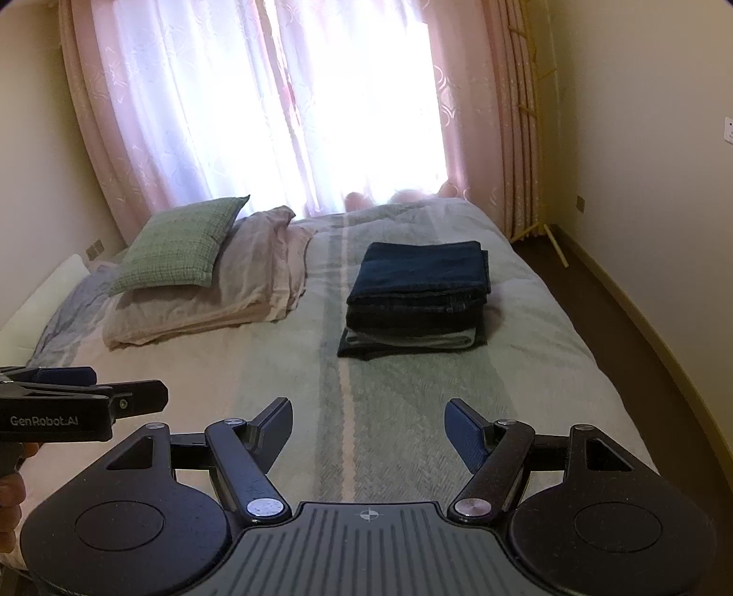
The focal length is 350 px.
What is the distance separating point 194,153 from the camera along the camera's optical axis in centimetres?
175.7

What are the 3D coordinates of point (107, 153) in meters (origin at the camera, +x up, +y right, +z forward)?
(0.923, -1.585, 1.637)

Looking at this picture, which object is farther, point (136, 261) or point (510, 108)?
point (510, 108)

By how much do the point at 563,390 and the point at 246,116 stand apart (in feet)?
6.212

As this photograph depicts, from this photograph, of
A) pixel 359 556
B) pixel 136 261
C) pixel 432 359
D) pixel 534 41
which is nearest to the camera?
pixel 359 556

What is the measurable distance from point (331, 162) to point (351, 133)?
0.207m

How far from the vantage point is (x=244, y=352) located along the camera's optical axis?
93.0 cm

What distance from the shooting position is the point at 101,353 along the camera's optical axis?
3.468 feet

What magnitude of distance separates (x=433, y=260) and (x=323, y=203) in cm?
134.3

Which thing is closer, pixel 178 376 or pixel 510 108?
pixel 178 376

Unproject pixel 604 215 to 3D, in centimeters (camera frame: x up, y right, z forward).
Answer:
(51.1, 139.1, 171.6)

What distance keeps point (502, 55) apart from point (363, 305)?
193.2 cm

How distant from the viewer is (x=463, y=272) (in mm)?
766

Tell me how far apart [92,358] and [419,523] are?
1456 mm

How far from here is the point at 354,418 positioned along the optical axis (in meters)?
0.685

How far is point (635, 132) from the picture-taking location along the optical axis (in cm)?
123.2

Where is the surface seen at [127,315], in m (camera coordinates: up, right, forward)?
(-0.046, -0.829, 1.037)

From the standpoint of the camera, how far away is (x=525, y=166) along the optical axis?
209.1 cm

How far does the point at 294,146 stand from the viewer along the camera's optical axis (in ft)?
5.908

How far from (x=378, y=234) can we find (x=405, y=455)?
2.938 ft

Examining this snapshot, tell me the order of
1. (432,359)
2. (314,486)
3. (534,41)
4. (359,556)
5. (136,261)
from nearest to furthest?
(359,556) → (314,486) → (432,359) → (136,261) → (534,41)

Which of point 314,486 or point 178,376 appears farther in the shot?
point 178,376

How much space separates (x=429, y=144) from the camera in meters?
2.017
